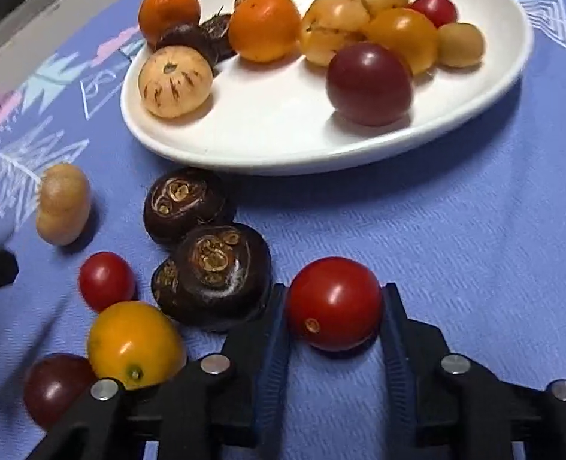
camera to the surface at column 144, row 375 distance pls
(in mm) I'd say 108 mm.
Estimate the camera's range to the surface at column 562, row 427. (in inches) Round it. 2 in or so.
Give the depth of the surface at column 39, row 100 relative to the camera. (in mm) 342 mm, roughly.
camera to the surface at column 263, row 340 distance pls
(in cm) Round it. Maybe 9 cm.
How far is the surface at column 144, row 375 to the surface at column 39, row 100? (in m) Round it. 0.39 m or so.
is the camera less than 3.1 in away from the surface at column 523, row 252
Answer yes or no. No
